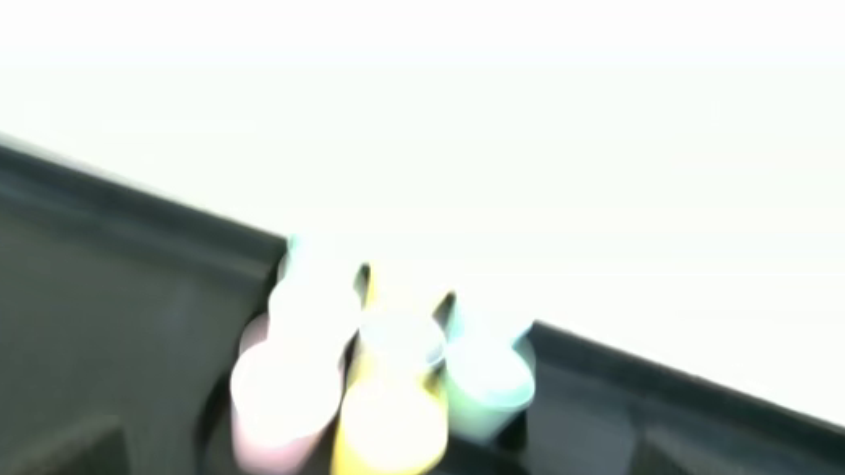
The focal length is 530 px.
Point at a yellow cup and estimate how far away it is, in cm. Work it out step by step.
Location: (390, 435)
Opposite edges: (335, 438), (440, 456)
Span in the image = sqrt((440 - 335)**2 + (456 - 438)**2) = 107 px
Physical span ~ 7.2 cm
Distance from the camera = focal length * physical span / span in the image = 530 * 7.2 / 107 = 35.7 cm
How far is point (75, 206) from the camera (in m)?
0.569
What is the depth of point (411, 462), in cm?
34.1
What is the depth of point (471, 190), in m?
0.503
